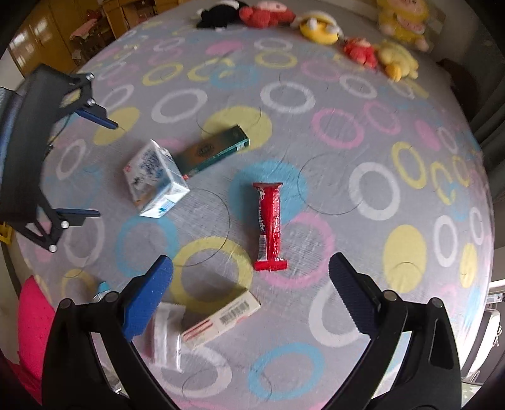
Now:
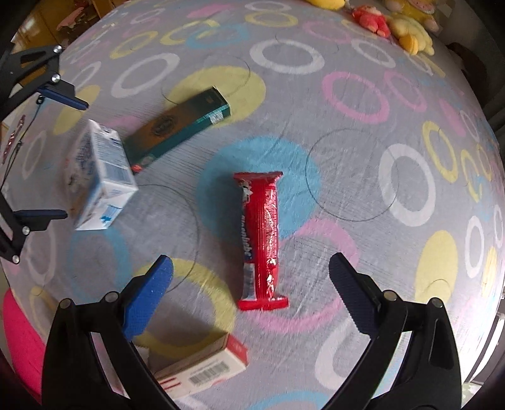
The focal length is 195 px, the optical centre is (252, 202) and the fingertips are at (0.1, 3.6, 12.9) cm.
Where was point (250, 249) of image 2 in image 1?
[263, 227]
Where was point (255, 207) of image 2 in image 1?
[266, 205]
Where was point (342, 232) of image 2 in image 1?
[322, 221]
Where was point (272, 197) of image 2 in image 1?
[277, 197]
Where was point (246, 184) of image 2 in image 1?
[261, 189]
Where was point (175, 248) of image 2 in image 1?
[214, 229]
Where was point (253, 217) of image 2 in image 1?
[266, 208]
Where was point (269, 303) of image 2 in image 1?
[275, 264]
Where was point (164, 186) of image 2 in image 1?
[206, 190]
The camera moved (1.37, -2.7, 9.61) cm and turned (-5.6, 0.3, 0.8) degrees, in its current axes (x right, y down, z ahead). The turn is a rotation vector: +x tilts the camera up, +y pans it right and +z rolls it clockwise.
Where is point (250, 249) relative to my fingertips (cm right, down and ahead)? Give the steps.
In image 1: (263, 227)
Lens distortion: small
With the camera's turn undone = (263, 227) rotated by (5.6, -0.3, -0.8) degrees = (262, 208)
Disparity in y = 208 - 249 = -41 px
Pixels from centre = 208 - 202 = 6 px
Depth = (focal length * move down - pixels from centre * move ahead) / disparity = (195 * (-2.7) - 6 * 9.61) / (-41) = (-526.5 - 57.66) / (-41) = -584.16 / (-41) = 14.2 cm
Right of the camera = (x - centre x) * depth / focal length = (250 - 252) * 14.2 / 195 = -0.1 cm
Down from the camera = (y - centre y) * depth / focal length = (249 - 202) * 14.2 / 195 = 3.4 cm
Offset = (right, down, depth) - fingertips = (-0.1, 3.4, 14.2) - (0.1, 3.6, 12.9) = (-0.2, -0.2, 1.3) cm
Is that point where the fingertips would close? maybe
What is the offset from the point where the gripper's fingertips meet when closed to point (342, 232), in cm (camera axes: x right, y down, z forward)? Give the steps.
In image 1: (322, 221)
Lens distortion: small
With the camera's turn undone = (322, 221) rotated by (5.6, -0.3, -0.8) degrees = (321, 201)
Disparity in y = 201 - 232 = -31 px
Pixels from centre = 201 - 202 = -1 px
Depth = (focal length * move down - pixels from centre * move ahead) / disparity = (195 * (-2.7) - (-1) * 9.61) / (-31) = (-526.5 - (-9.61)) / (-31) = -516.89 / (-31) = 16.7 cm
Right of the camera ~ 8.5 cm
Down from the camera ~ 2.8 cm
Offset = (right, down, depth) - fingertips = (8.5, 2.8, 16.7) - (0.1, 3.6, 12.9) = (8.4, -0.8, 3.8) cm
Is that point where the fingertips would close? no
